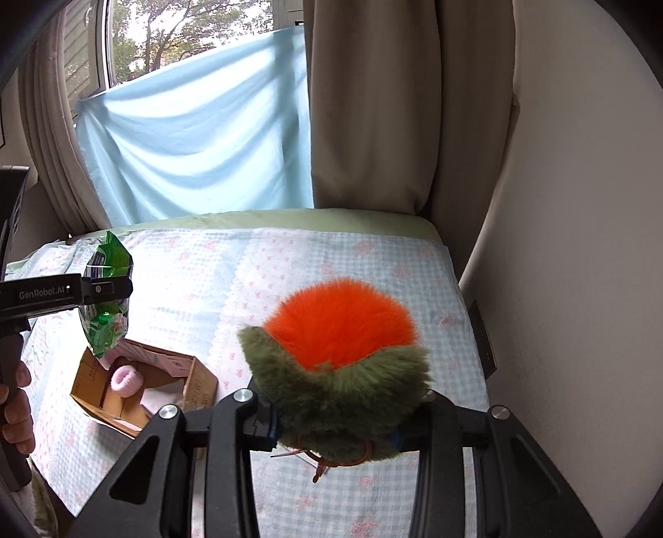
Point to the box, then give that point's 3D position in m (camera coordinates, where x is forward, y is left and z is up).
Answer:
(203,385), at (0.368, 0.217, -0.173)

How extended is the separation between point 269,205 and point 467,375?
96.9 centimetres

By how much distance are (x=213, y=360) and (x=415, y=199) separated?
2.292 ft

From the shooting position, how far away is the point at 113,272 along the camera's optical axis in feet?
0.498

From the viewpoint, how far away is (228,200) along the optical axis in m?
1.019

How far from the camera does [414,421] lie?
0.229ft

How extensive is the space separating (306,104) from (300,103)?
22mm

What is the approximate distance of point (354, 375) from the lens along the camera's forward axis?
0.073 meters

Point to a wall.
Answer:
(580,207)

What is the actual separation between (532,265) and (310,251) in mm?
557

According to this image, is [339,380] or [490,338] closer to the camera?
[339,380]

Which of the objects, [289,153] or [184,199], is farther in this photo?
[184,199]

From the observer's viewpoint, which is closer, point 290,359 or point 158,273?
point 290,359

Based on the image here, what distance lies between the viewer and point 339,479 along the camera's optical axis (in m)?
0.307

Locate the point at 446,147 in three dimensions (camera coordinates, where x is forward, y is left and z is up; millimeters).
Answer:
(584, -320, 382)

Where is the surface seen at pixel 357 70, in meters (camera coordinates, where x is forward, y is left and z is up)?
(0.466, -0.065, 0.535)

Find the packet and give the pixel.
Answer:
(106, 327)

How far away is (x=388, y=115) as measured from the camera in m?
0.531

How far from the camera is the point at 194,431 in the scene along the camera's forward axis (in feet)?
0.202

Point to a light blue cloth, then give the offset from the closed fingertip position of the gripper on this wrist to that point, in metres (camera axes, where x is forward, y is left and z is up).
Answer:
[195,137], offset (0.659, 0.547, 0.625)

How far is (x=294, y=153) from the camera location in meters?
0.870
